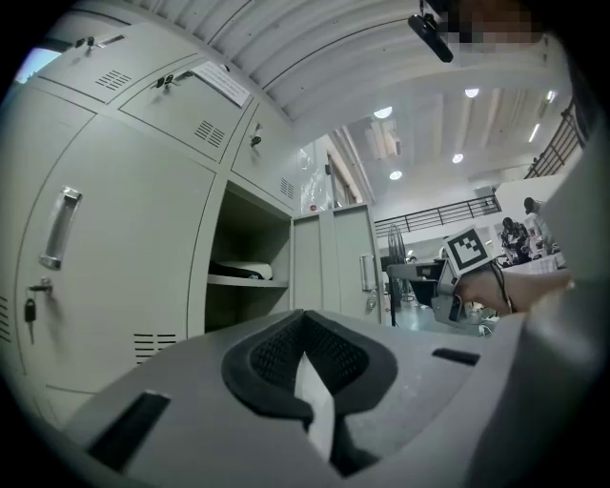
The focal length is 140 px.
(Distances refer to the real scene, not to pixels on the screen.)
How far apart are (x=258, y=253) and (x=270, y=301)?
20.8cm

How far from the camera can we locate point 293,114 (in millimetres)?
1353

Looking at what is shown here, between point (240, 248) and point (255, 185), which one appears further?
point (240, 248)

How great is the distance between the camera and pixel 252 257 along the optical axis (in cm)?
61.1

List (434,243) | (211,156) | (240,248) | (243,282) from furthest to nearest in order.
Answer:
(434,243)
(240,248)
(243,282)
(211,156)

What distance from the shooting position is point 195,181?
23.3 cm

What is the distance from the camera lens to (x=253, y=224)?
534mm

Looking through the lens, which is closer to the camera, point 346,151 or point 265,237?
point 265,237

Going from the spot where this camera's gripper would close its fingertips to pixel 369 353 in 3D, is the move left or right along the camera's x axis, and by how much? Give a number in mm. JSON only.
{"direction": "right", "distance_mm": 22}

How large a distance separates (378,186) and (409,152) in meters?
1.930

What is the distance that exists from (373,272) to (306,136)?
163.3 cm

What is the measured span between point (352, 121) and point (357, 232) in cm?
148.7

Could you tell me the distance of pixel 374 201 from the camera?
612.3cm

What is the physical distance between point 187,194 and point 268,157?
0.996ft

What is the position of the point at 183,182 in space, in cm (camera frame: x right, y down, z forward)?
(-22.4, -10.8, 21.1)

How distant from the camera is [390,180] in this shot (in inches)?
213.90

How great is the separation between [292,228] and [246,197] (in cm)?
17.8

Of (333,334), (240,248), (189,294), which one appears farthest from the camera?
(240,248)

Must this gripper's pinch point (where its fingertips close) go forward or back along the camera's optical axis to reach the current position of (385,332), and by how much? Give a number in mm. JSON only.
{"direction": "back", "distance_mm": 43}

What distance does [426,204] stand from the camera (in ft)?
16.256

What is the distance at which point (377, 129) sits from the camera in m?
3.495

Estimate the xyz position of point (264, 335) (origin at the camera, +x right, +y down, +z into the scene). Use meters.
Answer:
(-0.022, 0.052, 0.069)

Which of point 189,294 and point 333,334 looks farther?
point 189,294

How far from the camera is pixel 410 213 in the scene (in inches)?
210.04

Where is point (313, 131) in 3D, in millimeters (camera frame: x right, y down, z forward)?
(99, -1183, 1338)

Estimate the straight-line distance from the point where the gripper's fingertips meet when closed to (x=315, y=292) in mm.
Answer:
307

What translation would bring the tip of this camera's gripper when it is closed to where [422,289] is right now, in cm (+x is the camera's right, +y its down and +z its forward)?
(23.0, 4.5, 12.2)
